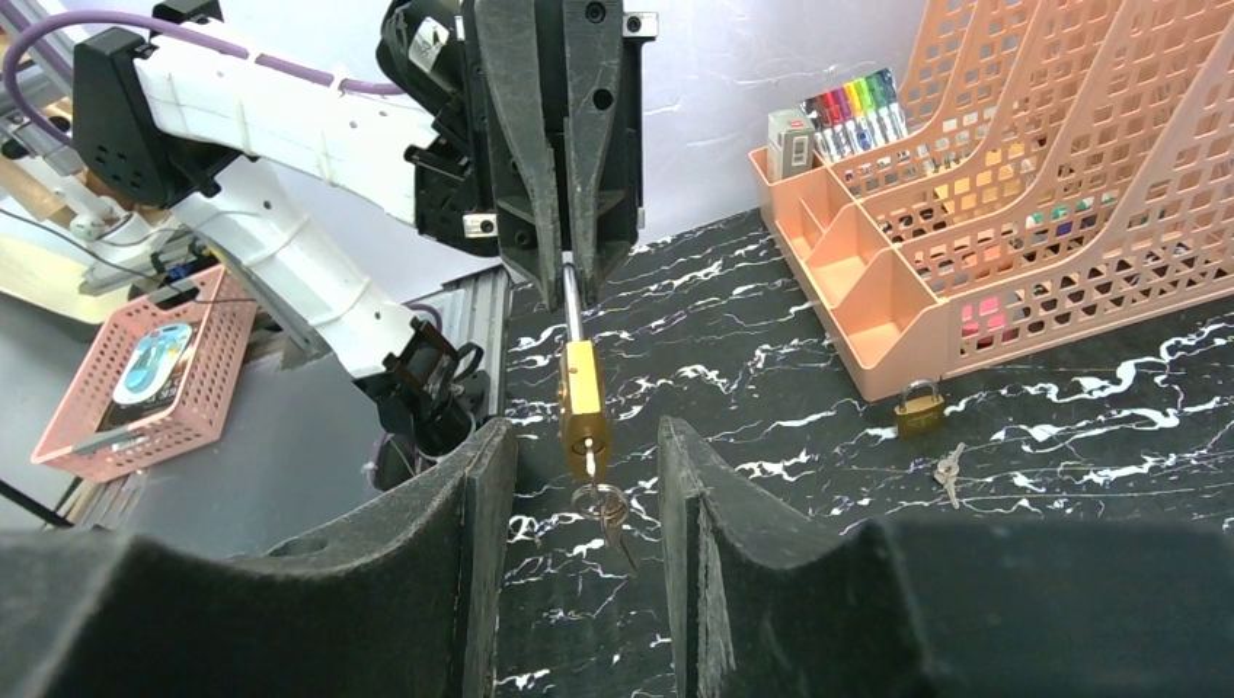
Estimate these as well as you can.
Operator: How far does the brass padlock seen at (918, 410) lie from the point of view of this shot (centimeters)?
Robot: 48.4
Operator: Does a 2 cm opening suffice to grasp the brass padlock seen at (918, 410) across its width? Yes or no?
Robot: no
